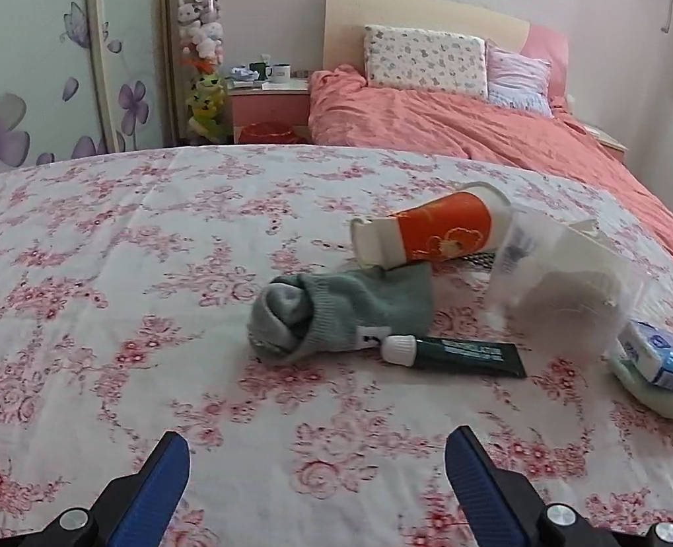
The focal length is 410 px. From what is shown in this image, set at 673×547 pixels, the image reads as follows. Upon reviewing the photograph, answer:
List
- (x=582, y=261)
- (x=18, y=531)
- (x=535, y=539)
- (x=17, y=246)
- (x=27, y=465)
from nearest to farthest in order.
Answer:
1. (x=535, y=539)
2. (x=18, y=531)
3. (x=27, y=465)
4. (x=582, y=261)
5. (x=17, y=246)

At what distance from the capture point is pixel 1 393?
158 millimetres

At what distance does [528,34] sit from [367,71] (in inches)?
42.30

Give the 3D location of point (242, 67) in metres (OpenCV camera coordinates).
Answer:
(-0.484, -1.116, 1.948)

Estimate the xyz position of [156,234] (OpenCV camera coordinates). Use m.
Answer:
(-0.133, -0.032, 0.282)

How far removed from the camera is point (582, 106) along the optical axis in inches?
89.52

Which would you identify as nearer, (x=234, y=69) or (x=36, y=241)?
(x=36, y=241)

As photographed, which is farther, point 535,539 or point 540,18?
point 540,18

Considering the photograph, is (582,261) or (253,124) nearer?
(582,261)

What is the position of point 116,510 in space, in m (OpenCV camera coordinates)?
(-0.047, 0.049, 0.067)

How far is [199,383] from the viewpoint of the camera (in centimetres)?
18.2

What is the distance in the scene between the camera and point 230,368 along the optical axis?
19.0 centimetres

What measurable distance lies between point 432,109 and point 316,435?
1.752m

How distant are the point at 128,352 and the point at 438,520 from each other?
0.171 meters

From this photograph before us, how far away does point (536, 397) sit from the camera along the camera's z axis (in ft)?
0.623

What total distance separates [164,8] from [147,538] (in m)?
2.466

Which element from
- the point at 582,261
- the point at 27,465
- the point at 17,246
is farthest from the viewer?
the point at 17,246

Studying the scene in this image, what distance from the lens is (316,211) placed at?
0.318 m

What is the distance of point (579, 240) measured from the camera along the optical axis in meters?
0.193

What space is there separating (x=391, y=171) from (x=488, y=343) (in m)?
0.236

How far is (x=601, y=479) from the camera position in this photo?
0.494ft

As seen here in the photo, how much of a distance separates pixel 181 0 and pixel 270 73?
0.657 metres

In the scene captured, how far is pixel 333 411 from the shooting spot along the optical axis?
176mm
